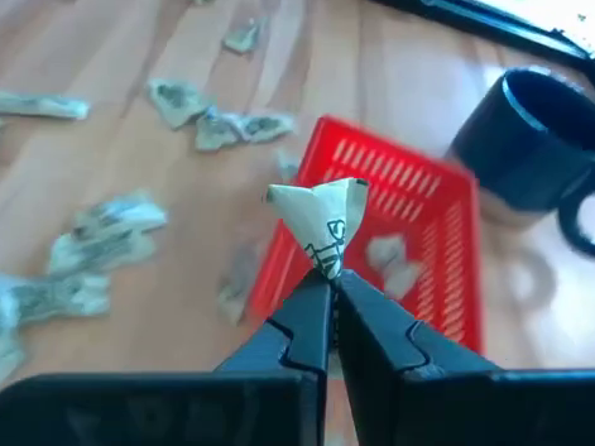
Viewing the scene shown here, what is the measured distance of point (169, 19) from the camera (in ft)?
1.271

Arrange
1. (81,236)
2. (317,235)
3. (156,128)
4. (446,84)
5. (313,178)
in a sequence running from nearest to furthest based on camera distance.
(317,235)
(81,236)
(313,178)
(156,128)
(446,84)

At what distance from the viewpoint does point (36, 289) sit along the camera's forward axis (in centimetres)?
20.1

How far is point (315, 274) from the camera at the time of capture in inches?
4.00

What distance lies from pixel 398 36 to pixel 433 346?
0.504 m

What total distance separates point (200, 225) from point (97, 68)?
165 mm

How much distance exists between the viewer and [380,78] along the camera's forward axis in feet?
1.395

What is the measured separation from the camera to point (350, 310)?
87 mm

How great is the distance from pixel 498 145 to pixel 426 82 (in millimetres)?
169

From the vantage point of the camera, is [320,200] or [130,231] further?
[130,231]

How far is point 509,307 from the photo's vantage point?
289 mm

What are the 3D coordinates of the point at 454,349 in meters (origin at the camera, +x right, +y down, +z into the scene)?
(0.025, 0.020, 0.066)

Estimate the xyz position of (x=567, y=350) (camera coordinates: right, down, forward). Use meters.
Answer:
(0.186, 0.088, 0.280)

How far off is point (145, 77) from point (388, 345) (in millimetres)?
325

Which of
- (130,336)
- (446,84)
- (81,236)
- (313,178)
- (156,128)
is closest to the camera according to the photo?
(130,336)

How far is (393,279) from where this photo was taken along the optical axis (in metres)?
0.254

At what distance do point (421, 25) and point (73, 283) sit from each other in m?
0.511

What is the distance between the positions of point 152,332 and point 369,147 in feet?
0.572

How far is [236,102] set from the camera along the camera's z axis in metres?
0.341

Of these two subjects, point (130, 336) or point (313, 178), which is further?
point (313, 178)

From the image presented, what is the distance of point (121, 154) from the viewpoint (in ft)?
0.909

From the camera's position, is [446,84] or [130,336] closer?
[130,336]

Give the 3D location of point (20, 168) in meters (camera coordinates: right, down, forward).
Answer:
(-0.168, -0.033, 0.250)
